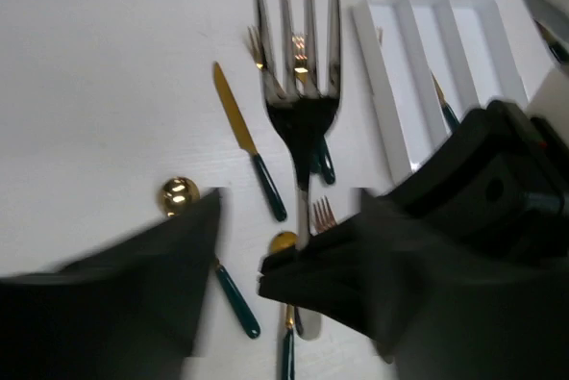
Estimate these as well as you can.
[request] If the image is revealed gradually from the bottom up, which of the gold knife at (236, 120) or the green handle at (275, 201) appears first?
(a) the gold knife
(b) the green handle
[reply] b
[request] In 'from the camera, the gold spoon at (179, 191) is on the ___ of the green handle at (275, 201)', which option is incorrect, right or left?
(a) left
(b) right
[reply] b
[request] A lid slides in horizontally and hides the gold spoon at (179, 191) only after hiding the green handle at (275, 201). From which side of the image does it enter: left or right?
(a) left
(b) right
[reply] b
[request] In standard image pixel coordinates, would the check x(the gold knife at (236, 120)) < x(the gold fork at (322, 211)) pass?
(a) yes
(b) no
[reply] a
